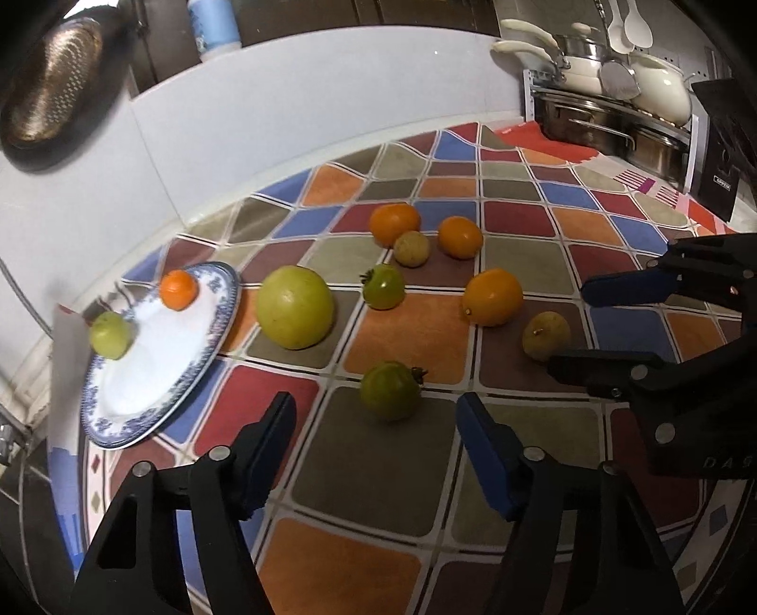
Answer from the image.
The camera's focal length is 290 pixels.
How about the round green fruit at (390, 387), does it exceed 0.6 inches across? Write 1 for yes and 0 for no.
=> 1
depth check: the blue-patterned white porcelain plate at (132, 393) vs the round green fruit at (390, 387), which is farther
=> The blue-patterned white porcelain plate
